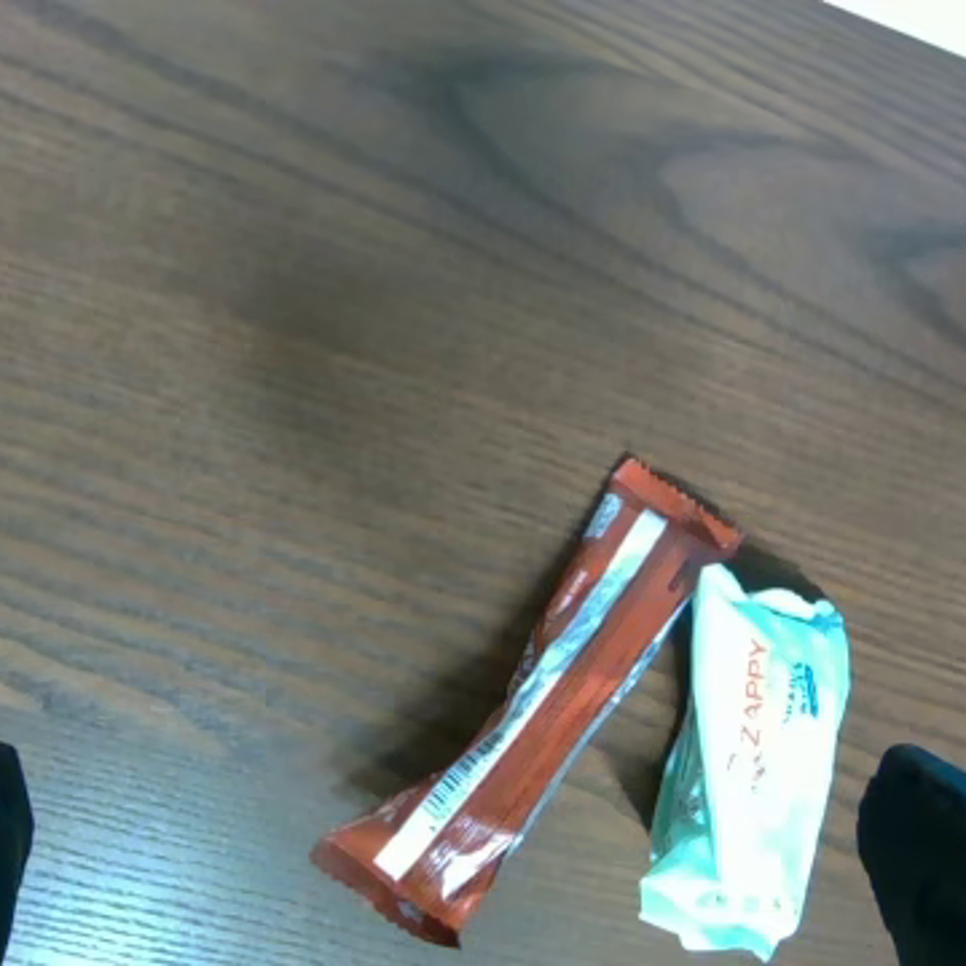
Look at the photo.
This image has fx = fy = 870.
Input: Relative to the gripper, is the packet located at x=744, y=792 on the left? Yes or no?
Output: No
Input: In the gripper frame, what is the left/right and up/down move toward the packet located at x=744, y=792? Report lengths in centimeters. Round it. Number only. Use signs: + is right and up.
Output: (9, -13)
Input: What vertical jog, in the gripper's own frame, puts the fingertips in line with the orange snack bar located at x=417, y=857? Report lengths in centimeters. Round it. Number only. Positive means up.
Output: -14
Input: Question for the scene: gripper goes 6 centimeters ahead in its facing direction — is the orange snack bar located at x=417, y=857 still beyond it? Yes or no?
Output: Yes
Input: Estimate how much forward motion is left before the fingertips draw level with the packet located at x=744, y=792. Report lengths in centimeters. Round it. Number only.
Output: 13
